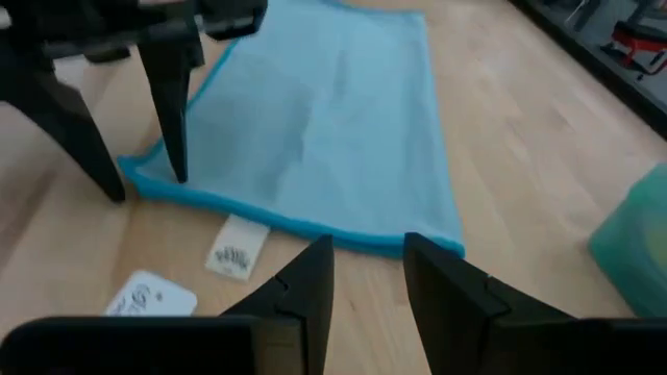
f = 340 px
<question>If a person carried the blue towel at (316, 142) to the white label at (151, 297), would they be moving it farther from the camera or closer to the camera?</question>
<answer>closer</answer>
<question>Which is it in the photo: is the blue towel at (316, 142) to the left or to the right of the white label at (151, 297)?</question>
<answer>right</answer>
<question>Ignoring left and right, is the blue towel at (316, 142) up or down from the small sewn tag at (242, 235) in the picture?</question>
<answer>up</answer>
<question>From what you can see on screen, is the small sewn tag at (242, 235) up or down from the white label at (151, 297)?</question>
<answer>up</answer>
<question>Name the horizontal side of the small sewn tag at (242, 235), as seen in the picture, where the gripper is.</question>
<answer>right</answer>
